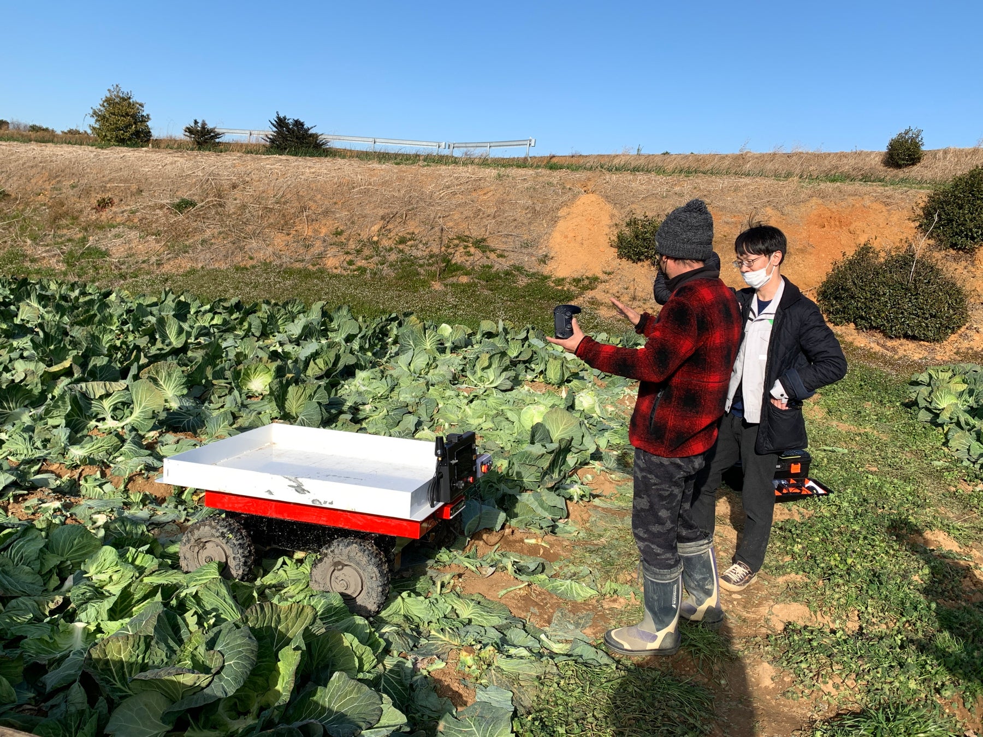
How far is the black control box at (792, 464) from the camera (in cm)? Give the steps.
Opposite edges: (776, 463), (810, 463)
True span ≈ 21.2 cm
Span in pixels = 810 - 776 = 34 px
Focal length ≈ 690 px
Distance = focal length * true span / span in pixels = 690 * 21.2 / 34 = 430.2 cm
